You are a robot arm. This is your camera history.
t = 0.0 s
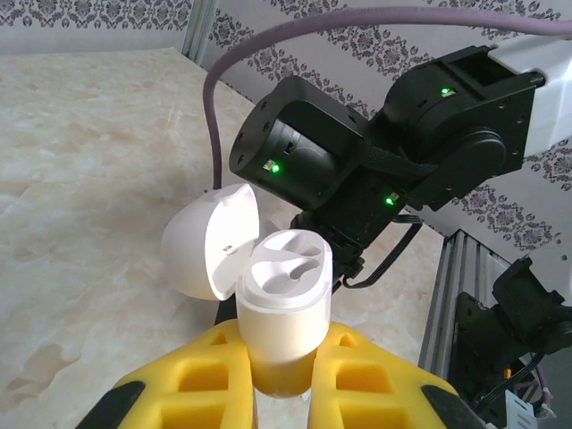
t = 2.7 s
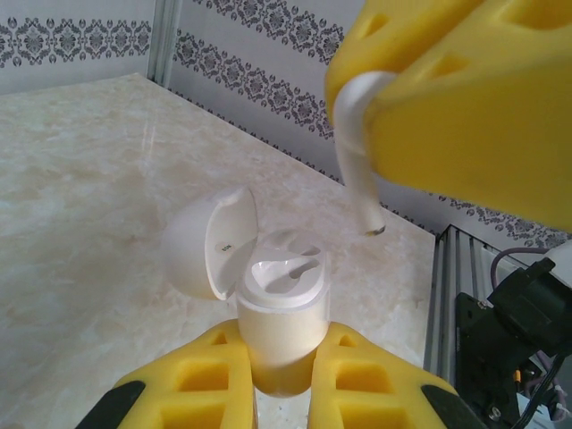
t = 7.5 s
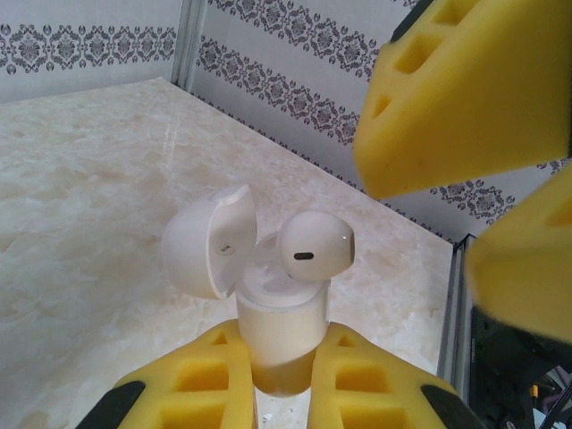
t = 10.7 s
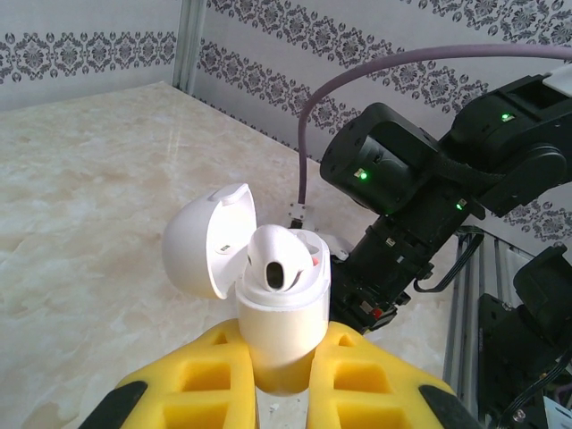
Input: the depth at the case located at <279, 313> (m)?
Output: 0.070
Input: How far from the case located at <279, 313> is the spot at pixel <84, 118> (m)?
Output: 0.630
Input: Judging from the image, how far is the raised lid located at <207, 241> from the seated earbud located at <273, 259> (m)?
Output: 0.014
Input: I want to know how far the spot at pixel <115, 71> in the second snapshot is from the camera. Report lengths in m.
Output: 0.721
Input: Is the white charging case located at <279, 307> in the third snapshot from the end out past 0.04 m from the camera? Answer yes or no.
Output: Yes
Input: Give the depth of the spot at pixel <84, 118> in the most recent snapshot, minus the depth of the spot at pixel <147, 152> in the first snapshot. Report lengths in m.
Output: 0.096
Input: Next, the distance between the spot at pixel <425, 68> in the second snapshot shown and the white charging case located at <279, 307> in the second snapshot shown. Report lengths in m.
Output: 0.050
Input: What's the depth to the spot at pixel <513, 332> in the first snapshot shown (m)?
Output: 0.412
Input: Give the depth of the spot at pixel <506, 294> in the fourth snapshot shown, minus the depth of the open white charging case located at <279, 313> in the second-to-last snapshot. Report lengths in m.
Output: 0.475
